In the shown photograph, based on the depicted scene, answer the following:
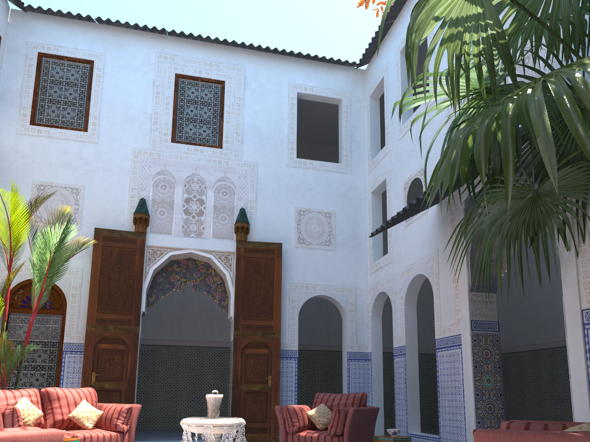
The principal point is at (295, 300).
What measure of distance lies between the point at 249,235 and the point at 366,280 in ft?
5.44

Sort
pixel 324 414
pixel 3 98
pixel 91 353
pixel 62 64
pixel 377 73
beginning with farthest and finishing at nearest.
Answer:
1. pixel 62 64
2. pixel 377 73
3. pixel 3 98
4. pixel 91 353
5. pixel 324 414

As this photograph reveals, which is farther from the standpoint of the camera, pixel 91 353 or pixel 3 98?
pixel 3 98

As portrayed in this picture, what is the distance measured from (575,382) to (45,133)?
6.07 meters

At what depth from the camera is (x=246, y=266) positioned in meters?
6.24

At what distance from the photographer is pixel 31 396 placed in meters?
4.20

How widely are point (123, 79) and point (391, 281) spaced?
421 centimetres

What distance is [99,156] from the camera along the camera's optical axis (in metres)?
6.13

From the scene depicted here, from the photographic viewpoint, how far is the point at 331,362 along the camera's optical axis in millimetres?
8763

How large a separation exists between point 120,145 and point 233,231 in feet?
5.68

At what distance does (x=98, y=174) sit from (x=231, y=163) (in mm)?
1627

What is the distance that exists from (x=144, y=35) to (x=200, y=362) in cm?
477

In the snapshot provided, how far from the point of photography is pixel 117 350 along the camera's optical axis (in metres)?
5.71

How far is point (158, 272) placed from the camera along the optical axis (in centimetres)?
633

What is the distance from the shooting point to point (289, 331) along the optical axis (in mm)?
6312

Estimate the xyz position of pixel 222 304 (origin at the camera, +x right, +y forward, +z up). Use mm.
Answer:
(-925, 6454, -52)

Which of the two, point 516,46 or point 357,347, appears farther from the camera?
point 357,347

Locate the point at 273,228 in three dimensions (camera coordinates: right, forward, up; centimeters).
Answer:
(-28, 651, 93)

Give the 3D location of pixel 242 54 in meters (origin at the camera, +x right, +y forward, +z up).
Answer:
(-0.71, 6.84, 3.33)

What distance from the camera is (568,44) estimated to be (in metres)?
2.53

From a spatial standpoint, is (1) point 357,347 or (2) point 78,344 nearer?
(2) point 78,344

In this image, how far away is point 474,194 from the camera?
3.22 meters

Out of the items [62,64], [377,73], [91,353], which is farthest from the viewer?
[62,64]
